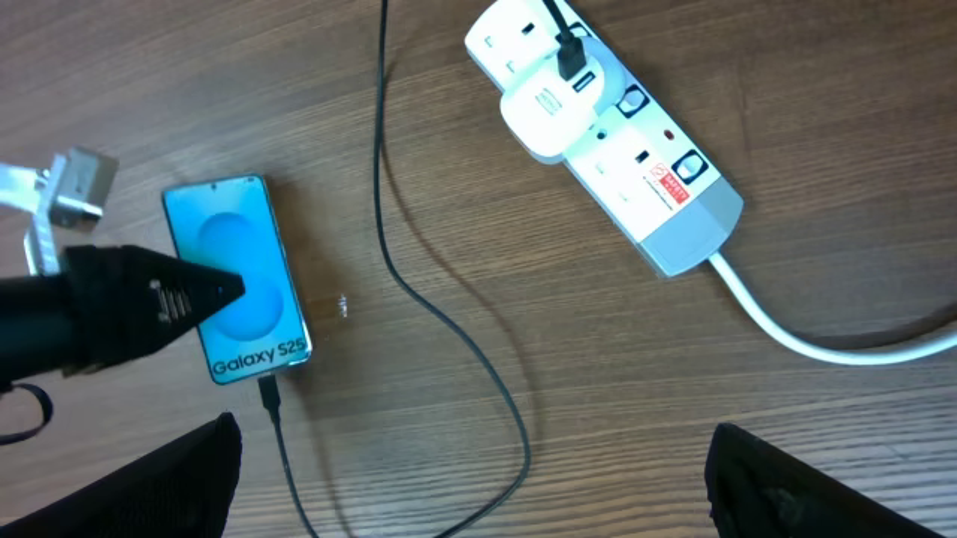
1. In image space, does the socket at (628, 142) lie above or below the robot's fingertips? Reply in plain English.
In the 2D image, the socket at (628, 142) is above the robot's fingertips.
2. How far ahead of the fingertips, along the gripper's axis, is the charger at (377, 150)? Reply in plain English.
11.2 inches in the pointing direction.
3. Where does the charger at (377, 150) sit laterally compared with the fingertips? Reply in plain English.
2.8 inches to the left or so.
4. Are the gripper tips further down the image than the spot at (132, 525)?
No.
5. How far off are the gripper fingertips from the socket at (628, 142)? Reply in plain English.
About 9.8 inches from the socket at (628, 142).
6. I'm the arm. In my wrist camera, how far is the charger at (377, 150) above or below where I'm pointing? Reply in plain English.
0.1 inches up in the wrist view.
